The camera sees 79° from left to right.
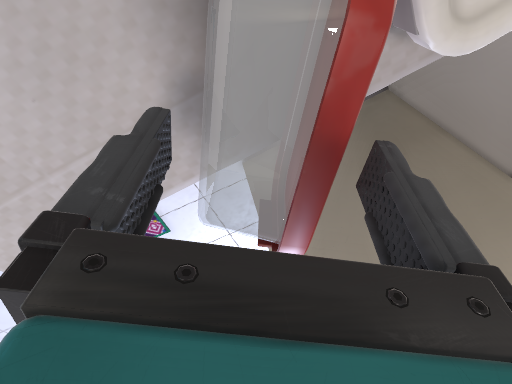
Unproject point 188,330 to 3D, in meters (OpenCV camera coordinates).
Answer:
(-0.012, 0.024, 0.053)

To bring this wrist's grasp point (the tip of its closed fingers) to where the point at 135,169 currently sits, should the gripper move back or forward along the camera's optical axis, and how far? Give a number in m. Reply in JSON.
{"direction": "back", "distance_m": 0.050}

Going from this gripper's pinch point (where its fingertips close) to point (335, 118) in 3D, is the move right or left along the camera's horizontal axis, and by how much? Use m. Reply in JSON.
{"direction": "right", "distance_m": 0.027}

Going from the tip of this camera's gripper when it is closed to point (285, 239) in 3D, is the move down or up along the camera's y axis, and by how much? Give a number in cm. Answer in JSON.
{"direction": "down", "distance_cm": 4.7}

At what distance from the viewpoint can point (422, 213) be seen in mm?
106

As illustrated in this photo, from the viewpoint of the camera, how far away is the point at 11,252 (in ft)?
0.86

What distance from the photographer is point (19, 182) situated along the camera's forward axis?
0.735ft

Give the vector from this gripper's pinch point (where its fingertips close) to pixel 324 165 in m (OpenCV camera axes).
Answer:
(0.025, 0.008, -0.006)

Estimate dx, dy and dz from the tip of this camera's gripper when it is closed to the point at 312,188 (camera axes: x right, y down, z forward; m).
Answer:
(0.021, 0.019, 0.002)

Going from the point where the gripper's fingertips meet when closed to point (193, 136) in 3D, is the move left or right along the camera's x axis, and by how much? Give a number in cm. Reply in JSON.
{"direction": "left", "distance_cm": 5.3}

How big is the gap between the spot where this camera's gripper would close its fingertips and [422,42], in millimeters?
93

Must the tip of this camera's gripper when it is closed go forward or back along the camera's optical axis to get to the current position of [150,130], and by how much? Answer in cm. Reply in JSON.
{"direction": "back", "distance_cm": 3.0}

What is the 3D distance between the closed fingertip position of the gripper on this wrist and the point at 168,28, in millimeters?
100

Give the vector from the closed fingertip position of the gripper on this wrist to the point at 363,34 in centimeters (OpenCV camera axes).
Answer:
(3.2, -3.6, -4.0)

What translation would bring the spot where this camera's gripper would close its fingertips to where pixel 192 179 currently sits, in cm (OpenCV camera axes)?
(-5.8, 1.0, 10.1)

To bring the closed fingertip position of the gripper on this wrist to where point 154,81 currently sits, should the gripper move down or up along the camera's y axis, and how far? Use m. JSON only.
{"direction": "up", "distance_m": 0.050}

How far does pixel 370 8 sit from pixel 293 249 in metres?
0.12

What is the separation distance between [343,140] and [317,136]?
0.039 ft

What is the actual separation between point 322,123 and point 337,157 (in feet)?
0.06

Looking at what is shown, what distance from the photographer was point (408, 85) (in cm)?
95.0
